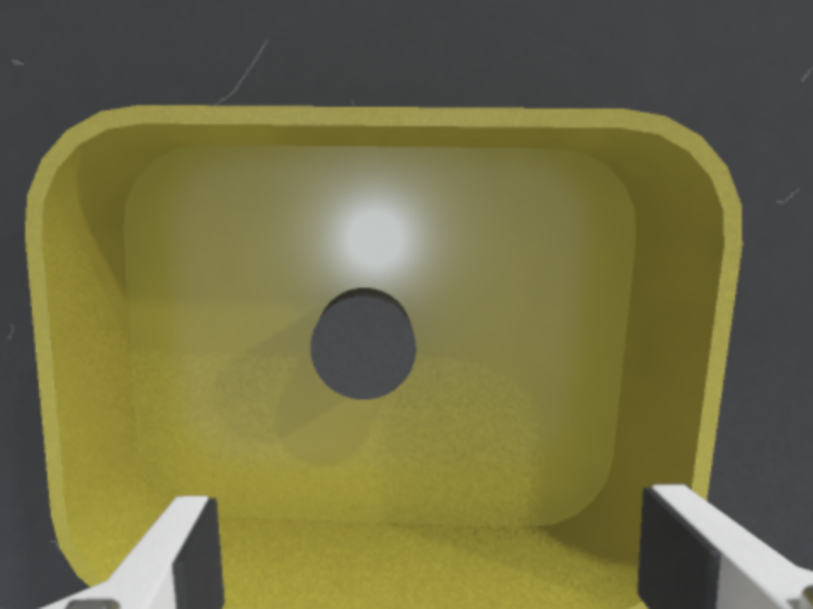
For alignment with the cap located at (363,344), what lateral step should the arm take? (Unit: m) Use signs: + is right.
-0.012
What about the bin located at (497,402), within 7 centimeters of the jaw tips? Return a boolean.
false
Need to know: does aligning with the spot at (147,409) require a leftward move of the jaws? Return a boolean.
true
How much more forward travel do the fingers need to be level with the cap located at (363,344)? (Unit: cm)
12.2
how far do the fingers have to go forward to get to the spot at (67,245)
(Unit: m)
0.104
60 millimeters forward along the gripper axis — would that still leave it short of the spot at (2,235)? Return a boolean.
true
